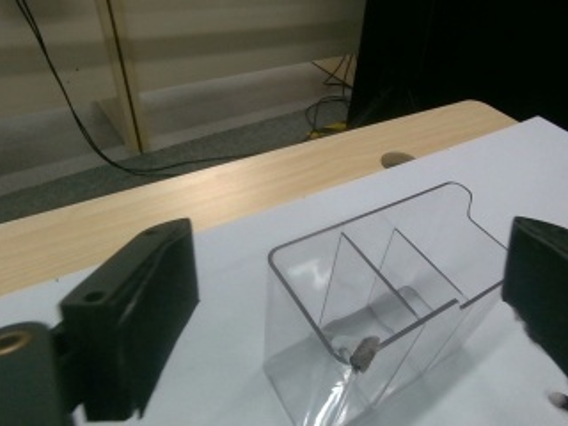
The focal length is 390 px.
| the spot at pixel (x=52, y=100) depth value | 120 centimetres. |
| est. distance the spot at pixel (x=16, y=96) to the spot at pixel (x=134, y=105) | 33 centimetres. |
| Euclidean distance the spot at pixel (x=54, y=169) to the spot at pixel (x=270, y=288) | 151 centimetres. |
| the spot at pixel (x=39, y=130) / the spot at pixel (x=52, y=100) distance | 47 centimetres. |
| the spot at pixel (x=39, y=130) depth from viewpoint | 159 centimetres. |
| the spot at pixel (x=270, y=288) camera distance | 17 centimetres. |
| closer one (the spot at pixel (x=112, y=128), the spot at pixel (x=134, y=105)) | The spot at pixel (x=134, y=105). |
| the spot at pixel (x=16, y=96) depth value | 114 centimetres. |
